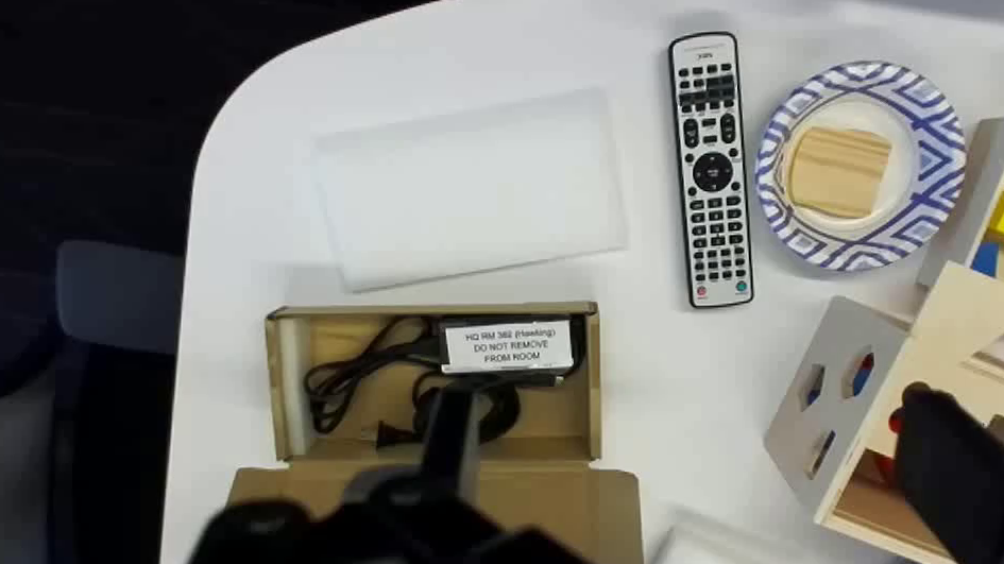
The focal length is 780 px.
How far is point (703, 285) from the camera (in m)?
0.608
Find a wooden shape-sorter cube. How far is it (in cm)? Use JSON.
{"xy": [955, 312], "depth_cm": 49.7}
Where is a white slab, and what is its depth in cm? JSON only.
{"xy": [473, 190], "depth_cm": 62.1}
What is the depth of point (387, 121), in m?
0.613
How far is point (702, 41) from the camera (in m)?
0.576
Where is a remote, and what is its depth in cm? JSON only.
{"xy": [713, 173], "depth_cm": 59.0}
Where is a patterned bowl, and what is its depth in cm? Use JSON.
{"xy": [946, 164], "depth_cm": 57.1}
